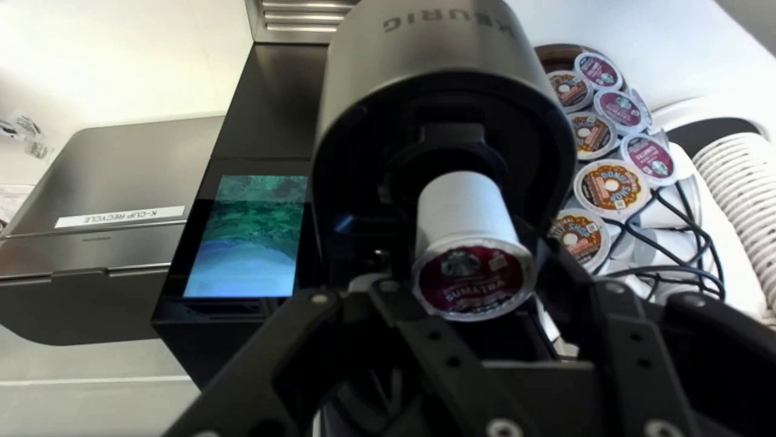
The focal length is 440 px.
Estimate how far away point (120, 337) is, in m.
0.448
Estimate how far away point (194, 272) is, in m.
0.241
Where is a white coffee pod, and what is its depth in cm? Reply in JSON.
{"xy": [464, 207], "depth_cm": 16.1}
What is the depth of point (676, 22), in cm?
44.8
